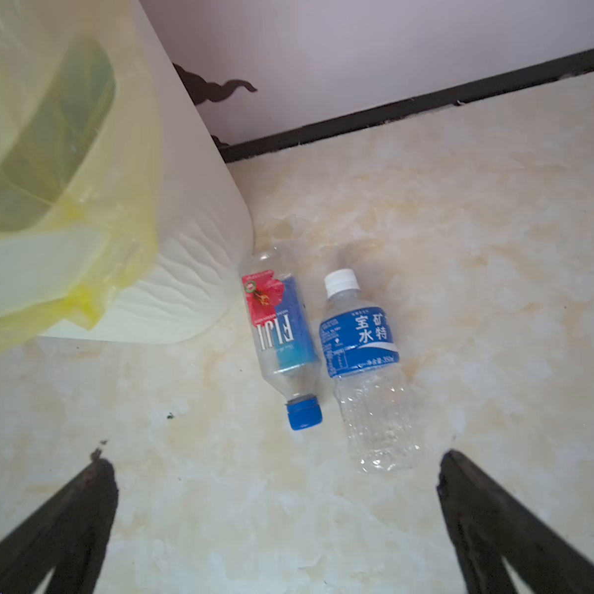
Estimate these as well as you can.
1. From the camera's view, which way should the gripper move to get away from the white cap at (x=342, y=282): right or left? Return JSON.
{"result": "left"}
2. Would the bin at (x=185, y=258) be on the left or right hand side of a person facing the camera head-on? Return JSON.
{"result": "right"}
